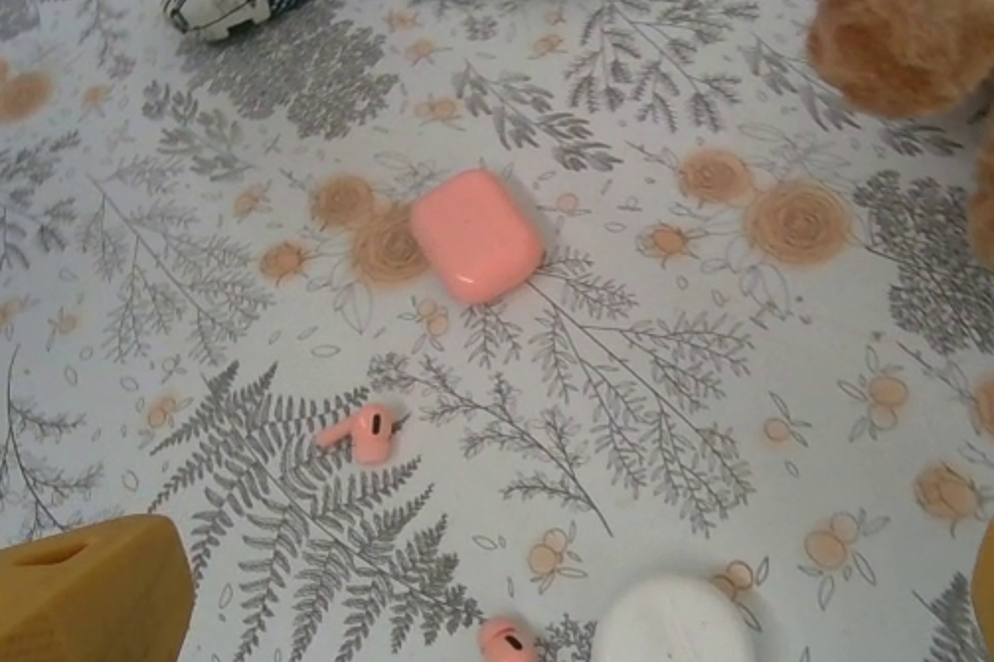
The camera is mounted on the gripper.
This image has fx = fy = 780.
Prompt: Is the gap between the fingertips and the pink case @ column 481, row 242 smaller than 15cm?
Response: no

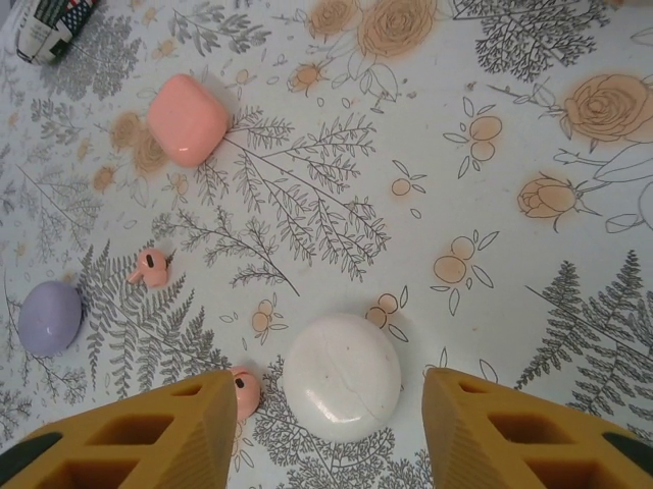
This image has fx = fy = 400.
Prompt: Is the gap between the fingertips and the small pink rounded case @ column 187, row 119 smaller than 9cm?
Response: no

